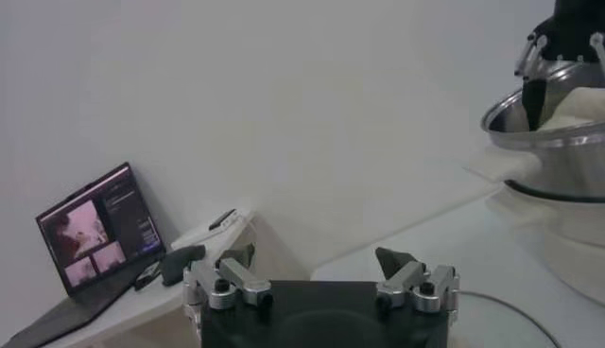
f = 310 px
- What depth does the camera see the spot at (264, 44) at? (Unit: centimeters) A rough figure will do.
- 66 cm.
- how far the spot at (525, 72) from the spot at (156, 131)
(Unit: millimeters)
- I get 730 mm.
